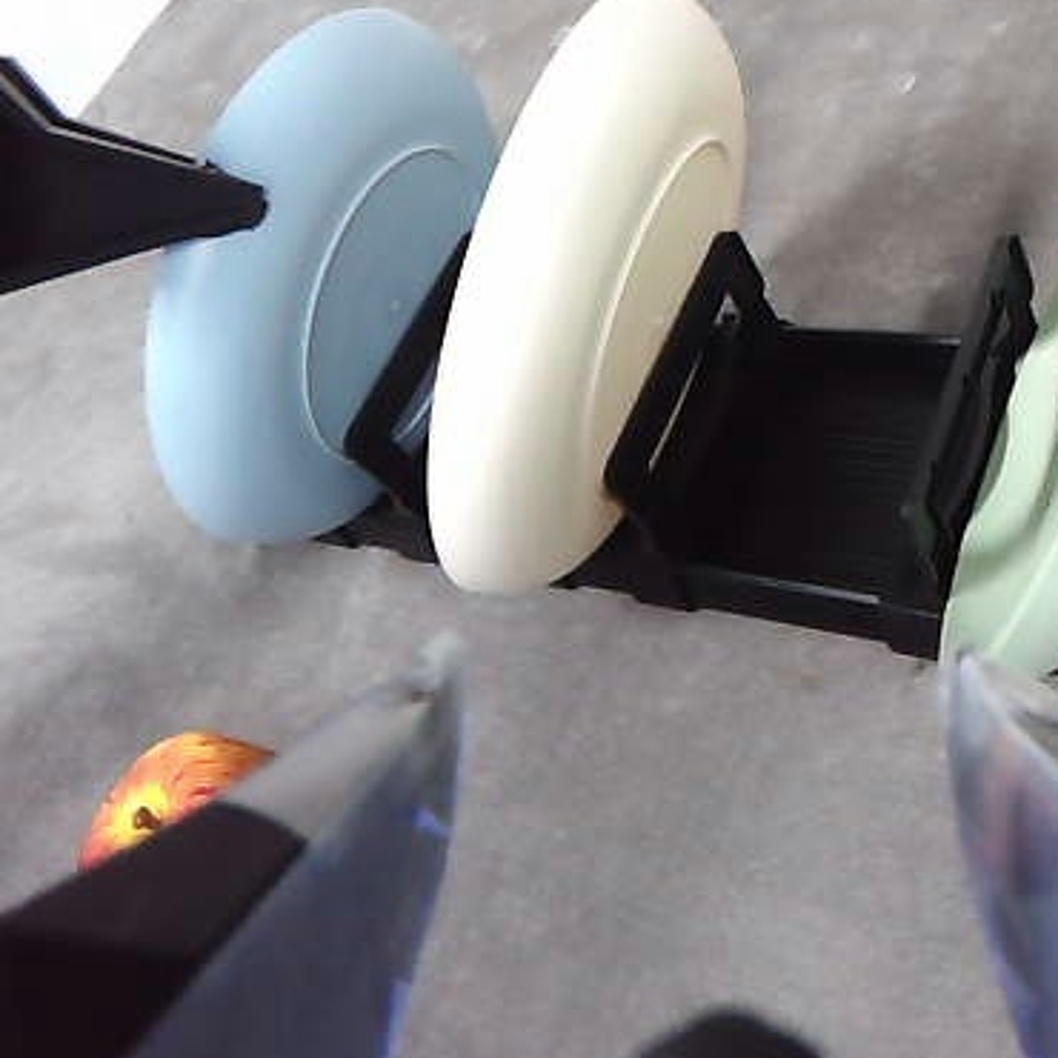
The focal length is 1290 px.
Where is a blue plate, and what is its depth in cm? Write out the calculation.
Pixel: (358, 124)
Edge pixels: (216, 532), (396, 16)
Size in the image = √((396 - 216)² + (532 - 16)²) = 546 px
Physical size ≈ 19.0 cm
Depth = focal length × physical size / size in the image = 1290 × 19.0 / 546 = 44.9 cm
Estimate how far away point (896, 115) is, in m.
0.558
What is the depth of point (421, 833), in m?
0.115
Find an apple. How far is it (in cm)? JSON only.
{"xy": [181, 773], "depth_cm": 45.0}
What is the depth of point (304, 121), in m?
0.414
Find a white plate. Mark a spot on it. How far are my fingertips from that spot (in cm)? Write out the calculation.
Where the fingertips would meet: pixel (707, 682), depth ≈ 13.4 cm
White plate: pixel (619, 172), depth ≈ 33.2 cm
Ahead = object depth - fingertip depth = 33.2 - 13.4 = 19.8 cm
Right of the fingertips ≈ -2.3 cm
Down from the fingertips ≈ -9.3 cm
Straight-line distance = √(ahead² + right² + down²) = √(19.8² + (-2.3)² + (-9.3)²) = 22.0 cm
